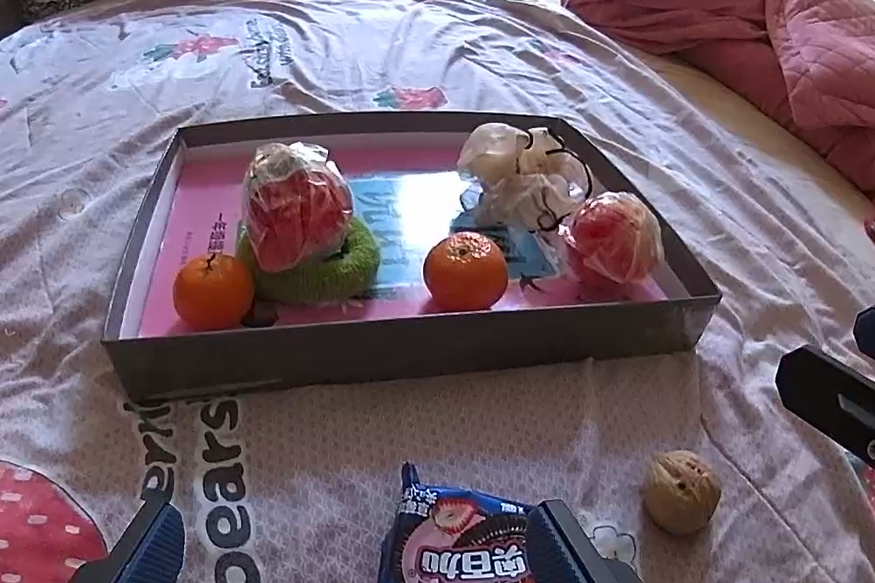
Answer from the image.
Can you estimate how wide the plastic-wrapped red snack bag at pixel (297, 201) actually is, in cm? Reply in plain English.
About 5.2cm.

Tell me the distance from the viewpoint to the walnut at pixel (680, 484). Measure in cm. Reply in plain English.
17.8cm from the camera.

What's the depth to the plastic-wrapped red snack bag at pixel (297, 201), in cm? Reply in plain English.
23.7cm, roughly.

